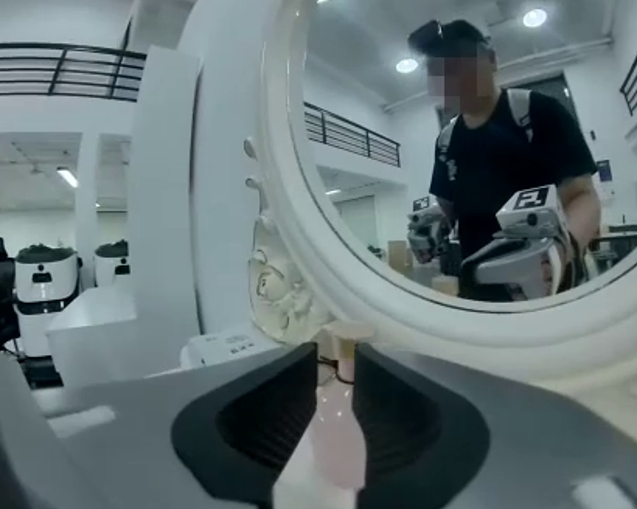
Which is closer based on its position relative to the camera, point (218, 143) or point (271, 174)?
point (271, 174)

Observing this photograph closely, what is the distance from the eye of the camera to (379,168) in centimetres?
448.9

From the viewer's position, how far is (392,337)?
18.0cm

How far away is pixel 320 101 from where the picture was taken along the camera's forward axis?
137.50 inches

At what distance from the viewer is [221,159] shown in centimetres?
58.3

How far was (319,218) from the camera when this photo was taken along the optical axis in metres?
0.27

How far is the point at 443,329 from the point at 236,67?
0.69 metres

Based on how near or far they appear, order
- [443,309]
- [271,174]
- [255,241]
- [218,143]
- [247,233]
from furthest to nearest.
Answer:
[218,143] > [247,233] > [255,241] > [271,174] > [443,309]

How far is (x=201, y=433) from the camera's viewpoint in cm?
4.9

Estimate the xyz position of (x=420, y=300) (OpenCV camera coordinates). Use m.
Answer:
(0.086, 0.040, 0.188)

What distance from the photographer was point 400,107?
14.057 feet

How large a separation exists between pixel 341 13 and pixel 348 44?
0.60 meters

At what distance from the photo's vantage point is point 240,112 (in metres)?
0.47

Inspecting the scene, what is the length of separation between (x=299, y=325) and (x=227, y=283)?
0.39 meters

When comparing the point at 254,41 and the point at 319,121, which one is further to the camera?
the point at 319,121

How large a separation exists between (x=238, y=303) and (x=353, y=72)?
14.911 feet

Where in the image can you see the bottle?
(336, 435)

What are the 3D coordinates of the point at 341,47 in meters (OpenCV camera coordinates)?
(0.299, -3.321, 2.938)
